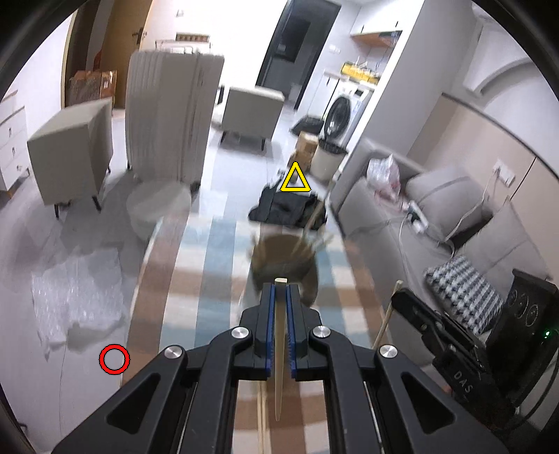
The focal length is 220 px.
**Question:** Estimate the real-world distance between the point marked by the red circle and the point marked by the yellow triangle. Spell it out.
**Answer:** One hundred forty-two centimetres.

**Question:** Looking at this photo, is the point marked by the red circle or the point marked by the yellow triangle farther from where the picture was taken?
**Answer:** The point marked by the yellow triangle.

